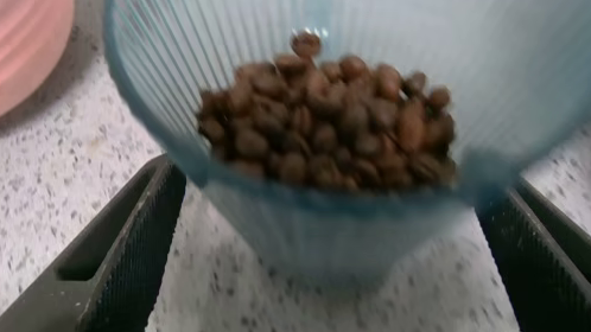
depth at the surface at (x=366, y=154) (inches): 4.2
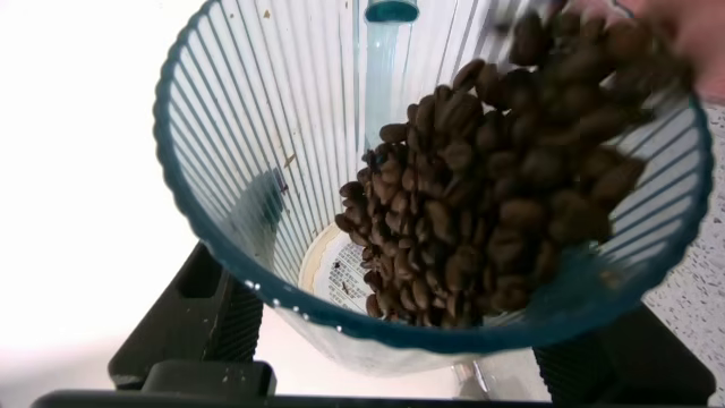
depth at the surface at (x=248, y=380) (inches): 2.4
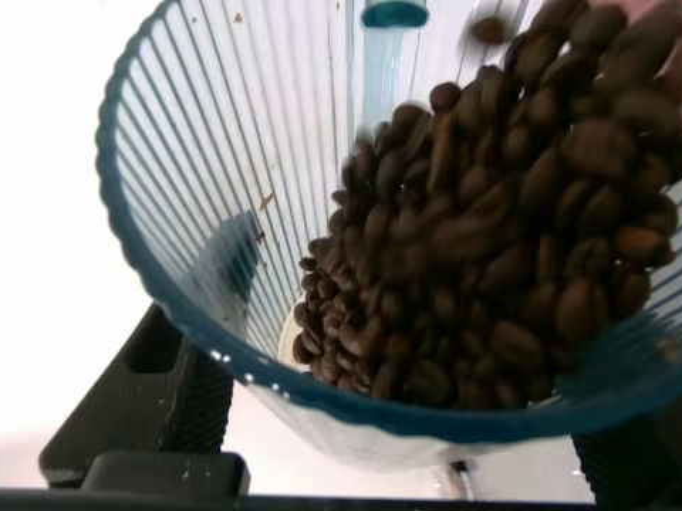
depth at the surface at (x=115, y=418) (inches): 2.8
